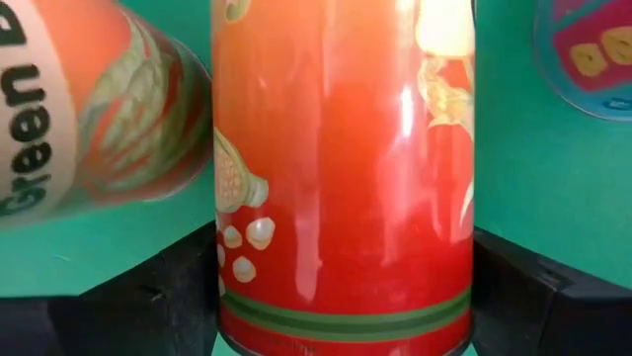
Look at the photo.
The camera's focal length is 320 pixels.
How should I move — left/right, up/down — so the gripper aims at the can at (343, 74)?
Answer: Go 0.005 meters to the left and 0.052 meters up.
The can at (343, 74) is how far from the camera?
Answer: 0.061 meters.
